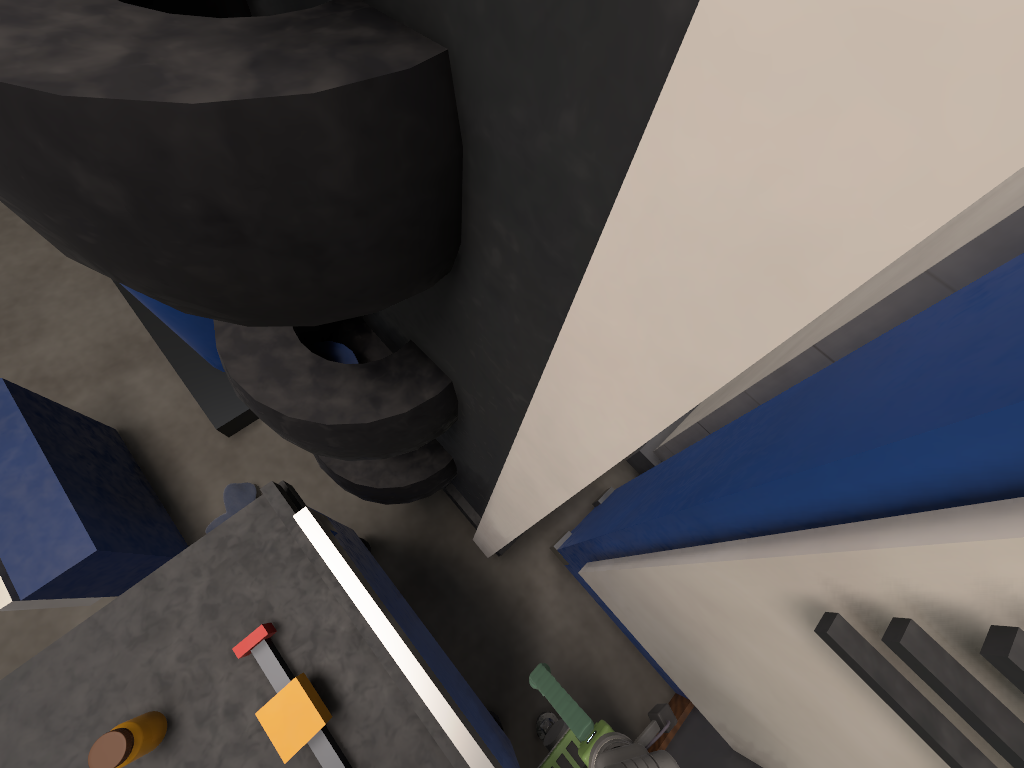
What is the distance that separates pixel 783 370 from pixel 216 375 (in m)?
2.317

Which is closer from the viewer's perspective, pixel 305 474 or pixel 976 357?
pixel 976 357

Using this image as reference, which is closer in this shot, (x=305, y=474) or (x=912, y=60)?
(x=912, y=60)

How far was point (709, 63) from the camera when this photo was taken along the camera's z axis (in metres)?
0.143

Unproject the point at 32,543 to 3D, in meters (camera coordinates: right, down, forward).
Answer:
(-1.441, 0.479, 1.274)

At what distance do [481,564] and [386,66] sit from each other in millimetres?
1907

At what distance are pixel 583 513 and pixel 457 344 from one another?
5.172 ft

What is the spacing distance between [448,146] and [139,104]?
0.210 meters

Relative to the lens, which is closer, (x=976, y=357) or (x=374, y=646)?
(x=976, y=357)

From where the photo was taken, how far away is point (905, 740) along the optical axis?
61.0 cm

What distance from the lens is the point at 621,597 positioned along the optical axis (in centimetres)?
128.5

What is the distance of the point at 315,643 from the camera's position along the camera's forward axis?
92.5cm

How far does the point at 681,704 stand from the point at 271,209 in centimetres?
215.2

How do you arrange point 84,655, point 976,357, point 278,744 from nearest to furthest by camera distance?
point 976,357 → point 278,744 → point 84,655

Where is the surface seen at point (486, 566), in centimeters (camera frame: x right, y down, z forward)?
(-11.5, 82.0, 190.5)

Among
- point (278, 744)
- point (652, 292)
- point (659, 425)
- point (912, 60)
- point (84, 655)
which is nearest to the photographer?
point (912, 60)

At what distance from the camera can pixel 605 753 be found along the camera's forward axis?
0.506 meters

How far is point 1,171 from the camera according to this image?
12.02 inches

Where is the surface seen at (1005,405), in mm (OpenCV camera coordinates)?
(407, 18, 349)

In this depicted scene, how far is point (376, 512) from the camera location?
1.945 m

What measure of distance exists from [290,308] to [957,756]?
858 millimetres

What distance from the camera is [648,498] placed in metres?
1.205

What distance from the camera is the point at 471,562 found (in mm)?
1905
